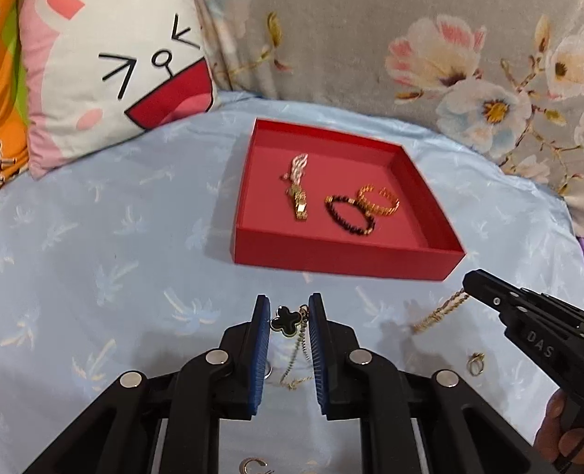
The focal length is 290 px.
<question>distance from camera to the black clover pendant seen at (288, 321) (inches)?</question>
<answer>approx. 5 inches</answer>
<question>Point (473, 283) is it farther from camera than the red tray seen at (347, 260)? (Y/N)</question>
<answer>N</answer>
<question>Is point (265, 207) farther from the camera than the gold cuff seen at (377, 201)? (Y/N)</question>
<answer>N</answer>
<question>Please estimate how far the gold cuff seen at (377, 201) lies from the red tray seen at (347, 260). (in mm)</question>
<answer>approx. 157 millimetres</answer>
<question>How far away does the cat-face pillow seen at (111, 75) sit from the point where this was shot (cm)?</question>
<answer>approx. 30 centimetres</answer>
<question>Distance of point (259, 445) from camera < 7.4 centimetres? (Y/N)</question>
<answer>N</answer>
